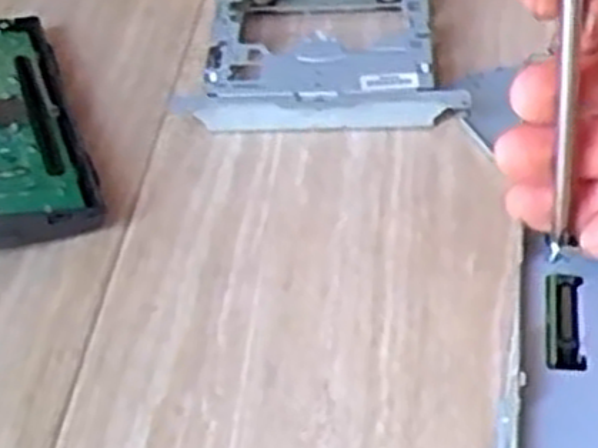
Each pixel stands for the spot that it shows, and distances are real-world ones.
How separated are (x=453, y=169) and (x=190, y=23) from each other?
0.222 meters

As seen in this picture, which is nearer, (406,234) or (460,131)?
(406,234)

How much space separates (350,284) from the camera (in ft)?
1.720

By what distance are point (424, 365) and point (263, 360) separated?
0.077m

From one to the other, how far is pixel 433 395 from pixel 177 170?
210 mm

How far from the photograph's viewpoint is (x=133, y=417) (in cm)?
47.5

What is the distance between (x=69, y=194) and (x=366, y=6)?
25.9cm

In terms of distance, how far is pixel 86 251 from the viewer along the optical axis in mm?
552

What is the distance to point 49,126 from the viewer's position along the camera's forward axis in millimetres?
601

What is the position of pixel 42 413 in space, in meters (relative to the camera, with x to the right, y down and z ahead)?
(-0.119, 0.088, 0.477)

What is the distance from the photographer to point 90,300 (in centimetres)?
52.4

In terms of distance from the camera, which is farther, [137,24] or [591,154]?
[137,24]

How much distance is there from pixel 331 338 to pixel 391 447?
0.064m

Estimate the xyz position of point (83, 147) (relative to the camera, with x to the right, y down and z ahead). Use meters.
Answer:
(-0.126, -0.044, 0.600)

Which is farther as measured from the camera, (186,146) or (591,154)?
(186,146)

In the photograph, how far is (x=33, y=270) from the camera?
0.542 m

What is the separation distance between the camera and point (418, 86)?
602 millimetres

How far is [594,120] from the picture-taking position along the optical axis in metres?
0.294

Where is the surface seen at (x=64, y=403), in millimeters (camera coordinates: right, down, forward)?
(-109, 84, 480)

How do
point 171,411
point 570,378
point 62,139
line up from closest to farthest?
point 570,378 → point 171,411 → point 62,139

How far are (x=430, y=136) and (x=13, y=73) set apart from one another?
256 millimetres

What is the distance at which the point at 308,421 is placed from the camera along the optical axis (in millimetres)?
469

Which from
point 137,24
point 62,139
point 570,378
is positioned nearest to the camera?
point 570,378
